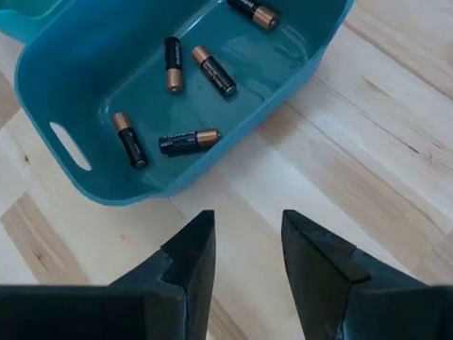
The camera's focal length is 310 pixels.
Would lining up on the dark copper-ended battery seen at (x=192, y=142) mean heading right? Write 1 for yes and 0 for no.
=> 0
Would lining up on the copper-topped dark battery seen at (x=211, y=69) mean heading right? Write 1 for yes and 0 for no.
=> 0
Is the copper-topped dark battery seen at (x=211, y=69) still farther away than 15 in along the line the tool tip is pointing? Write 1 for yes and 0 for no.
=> 0
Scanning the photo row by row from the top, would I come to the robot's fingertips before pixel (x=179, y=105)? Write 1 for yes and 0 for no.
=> 0
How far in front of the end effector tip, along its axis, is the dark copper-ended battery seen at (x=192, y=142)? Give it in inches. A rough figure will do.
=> 5
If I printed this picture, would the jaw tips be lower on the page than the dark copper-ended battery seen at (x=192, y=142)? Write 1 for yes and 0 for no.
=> 1
